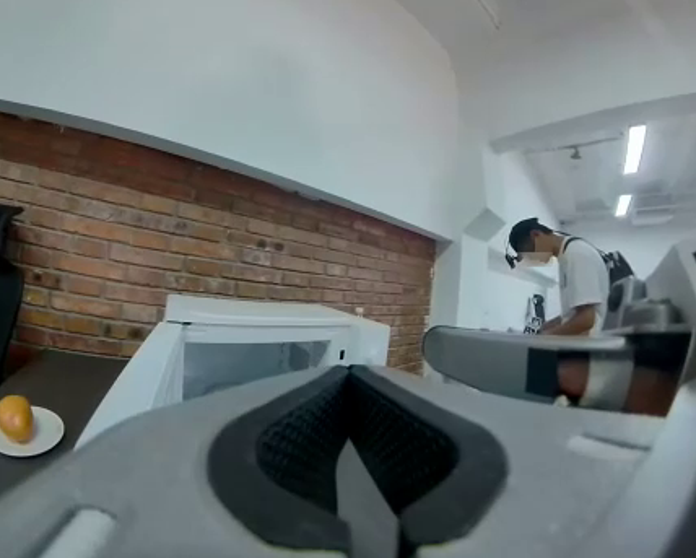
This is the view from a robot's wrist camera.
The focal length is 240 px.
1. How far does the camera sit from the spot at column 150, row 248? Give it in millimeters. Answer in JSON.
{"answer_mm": 659}
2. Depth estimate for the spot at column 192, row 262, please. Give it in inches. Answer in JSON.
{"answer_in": 29.3}
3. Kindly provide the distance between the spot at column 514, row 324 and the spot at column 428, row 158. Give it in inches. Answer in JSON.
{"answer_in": 102.2}
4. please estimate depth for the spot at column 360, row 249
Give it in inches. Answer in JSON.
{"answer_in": 46.6}
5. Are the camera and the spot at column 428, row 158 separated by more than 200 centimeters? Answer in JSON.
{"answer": false}
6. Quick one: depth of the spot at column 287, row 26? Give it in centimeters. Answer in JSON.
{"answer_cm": 69.9}
